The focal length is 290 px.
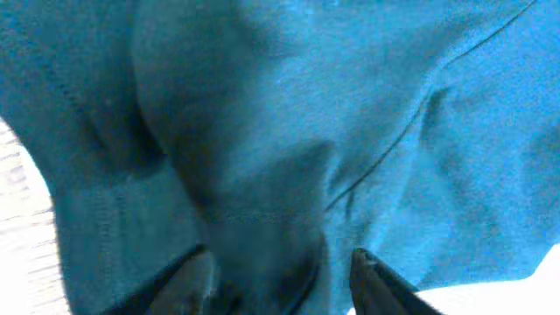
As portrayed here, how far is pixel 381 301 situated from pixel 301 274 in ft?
0.255

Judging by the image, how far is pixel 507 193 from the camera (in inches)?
6.04

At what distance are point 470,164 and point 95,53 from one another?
0.578 feet

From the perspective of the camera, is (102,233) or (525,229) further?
(525,229)

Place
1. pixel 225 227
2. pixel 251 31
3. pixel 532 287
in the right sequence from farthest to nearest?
pixel 532 287
pixel 225 227
pixel 251 31

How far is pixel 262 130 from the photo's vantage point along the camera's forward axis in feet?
0.393

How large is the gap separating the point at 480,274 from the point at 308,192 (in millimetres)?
121

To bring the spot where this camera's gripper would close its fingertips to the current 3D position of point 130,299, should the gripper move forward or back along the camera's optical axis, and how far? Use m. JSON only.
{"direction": "back", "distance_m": 0.036}

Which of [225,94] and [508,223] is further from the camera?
[508,223]

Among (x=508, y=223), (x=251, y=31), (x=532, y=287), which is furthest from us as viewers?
(x=532, y=287)

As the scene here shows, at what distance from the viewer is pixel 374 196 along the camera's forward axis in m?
0.140

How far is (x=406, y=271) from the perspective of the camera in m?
0.156

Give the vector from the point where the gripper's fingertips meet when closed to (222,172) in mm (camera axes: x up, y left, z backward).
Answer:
(27, 24, -26)

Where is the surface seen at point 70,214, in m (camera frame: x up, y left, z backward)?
(-0.024, 0.091, -0.122)

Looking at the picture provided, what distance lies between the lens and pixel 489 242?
15.9 cm

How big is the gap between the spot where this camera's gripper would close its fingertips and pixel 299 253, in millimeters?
44

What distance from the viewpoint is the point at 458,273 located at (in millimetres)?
162

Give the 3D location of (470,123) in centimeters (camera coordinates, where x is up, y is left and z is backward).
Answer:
(1.7, -9.5, -14.1)

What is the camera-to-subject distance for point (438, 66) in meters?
0.128

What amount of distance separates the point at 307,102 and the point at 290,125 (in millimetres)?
12

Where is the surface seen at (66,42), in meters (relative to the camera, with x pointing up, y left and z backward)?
(0.042, 0.078, -0.102)

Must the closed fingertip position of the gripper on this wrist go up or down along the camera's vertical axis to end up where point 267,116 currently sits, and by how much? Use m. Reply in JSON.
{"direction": "up", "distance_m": 0.051}

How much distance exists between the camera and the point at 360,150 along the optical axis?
5.25 inches

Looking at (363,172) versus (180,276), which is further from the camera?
(363,172)

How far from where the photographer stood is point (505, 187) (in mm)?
152

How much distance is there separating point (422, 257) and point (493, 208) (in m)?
0.047

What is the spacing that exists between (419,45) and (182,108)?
10.6cm
